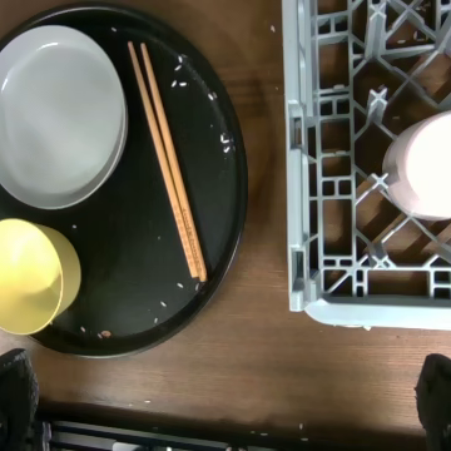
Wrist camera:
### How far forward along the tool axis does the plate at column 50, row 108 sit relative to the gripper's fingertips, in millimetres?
383 mm in the pointing direction.

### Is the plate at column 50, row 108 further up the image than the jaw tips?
Yes.

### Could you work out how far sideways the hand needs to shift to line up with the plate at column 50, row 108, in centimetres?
Maybe 19 cm left.

